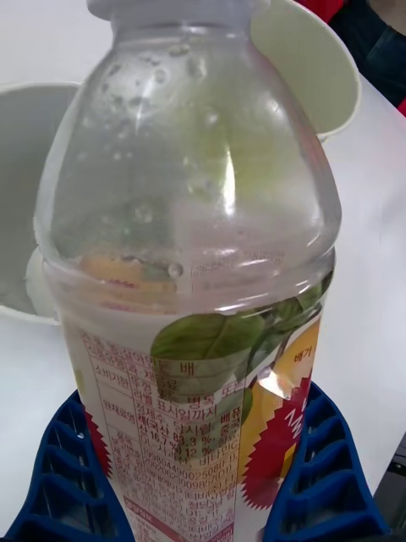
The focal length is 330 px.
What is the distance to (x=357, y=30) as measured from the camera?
0.817m

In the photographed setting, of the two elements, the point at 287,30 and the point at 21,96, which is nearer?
the point at 21,96

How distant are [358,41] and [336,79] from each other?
60.2 cm

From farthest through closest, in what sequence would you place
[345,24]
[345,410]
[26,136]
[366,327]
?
[345,24], [366,327], [345,410], [26,136]

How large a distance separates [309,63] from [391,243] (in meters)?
0.377

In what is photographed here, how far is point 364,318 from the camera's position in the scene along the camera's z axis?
565mm

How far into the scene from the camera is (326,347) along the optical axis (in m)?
0.527

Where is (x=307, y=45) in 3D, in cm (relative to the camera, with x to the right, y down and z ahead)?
(13.1, -28.3, 40.9)

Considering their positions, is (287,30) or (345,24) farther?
(345,24)

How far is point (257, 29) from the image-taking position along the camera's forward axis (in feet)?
1.371

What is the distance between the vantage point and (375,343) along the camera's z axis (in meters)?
0.555

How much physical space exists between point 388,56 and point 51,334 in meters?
0.969

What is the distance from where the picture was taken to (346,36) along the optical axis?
836 millimetres

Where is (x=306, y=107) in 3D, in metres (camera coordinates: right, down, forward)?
(0.139, -0.219, 0.438)

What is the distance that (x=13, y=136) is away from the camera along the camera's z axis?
0.295 meters

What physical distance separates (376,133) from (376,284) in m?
0.362

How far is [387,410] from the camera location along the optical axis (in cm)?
52.2

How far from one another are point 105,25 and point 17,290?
509 millimetres

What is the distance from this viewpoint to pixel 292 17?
1.306ft

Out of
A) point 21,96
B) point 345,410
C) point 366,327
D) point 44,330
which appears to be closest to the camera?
point 21,96

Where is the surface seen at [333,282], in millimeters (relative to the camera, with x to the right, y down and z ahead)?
(227, 16, 571)

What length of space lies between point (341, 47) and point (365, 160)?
0.360 m
